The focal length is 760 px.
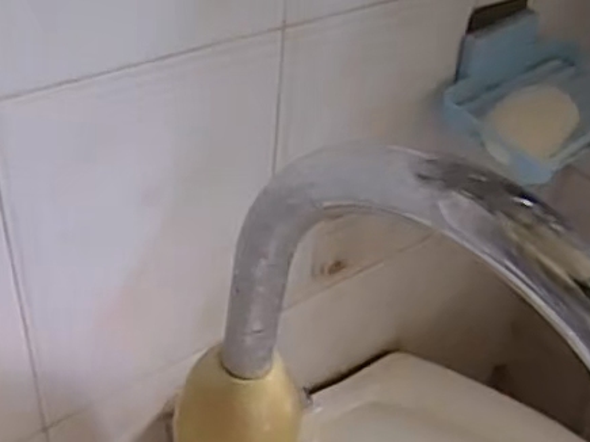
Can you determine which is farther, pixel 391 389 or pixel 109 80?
pixel 391 389

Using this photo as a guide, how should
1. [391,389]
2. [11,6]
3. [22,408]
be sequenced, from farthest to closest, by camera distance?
[391,389]
[22,408]
[11,6]

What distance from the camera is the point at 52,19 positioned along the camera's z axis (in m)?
0.292

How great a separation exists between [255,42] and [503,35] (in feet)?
0.653

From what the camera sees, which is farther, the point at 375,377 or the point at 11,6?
the point at 375,377

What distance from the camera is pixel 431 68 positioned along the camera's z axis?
1.523 ft

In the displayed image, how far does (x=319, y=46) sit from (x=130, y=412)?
0.243 metres

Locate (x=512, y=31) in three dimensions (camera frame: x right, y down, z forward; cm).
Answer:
(14.0, -12.2, 49.1)

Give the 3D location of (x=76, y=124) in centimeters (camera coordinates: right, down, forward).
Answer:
(-9.3, -4.1, 32.0)

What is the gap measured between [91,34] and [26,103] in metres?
0.039

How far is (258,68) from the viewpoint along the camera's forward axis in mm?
374

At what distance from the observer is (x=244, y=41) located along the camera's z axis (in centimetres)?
35.9

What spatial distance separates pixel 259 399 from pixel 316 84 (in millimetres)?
170

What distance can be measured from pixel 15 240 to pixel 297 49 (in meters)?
0.166

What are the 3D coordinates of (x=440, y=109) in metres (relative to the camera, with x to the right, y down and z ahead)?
(0.090, -0.069, 0.469)

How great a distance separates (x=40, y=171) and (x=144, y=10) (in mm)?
82

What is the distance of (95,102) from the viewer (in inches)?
12.61

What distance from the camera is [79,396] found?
417mm

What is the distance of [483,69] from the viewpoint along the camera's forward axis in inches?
19.24

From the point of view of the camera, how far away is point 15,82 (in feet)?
0.976

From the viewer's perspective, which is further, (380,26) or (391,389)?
(391,389)

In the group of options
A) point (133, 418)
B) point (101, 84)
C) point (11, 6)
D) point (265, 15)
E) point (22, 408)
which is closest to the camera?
point (11, 6)

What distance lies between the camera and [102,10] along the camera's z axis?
0.303 meters
